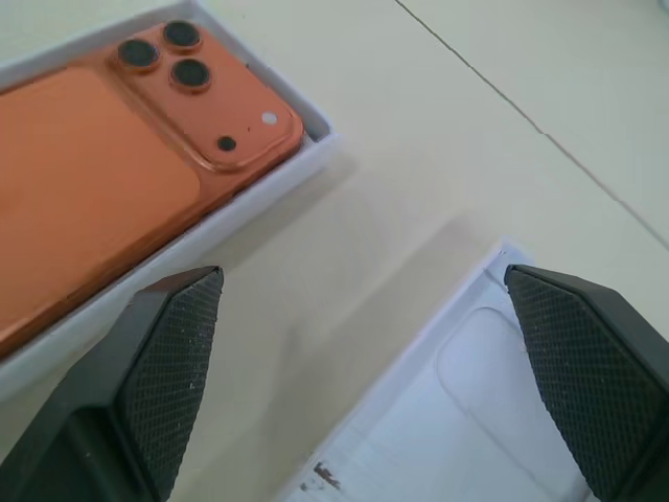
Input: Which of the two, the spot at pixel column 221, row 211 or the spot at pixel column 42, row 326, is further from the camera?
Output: spot at pixel column 221, row 211
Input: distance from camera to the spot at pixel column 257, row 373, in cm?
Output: 13.9
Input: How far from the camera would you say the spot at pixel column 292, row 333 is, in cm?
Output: 14.8
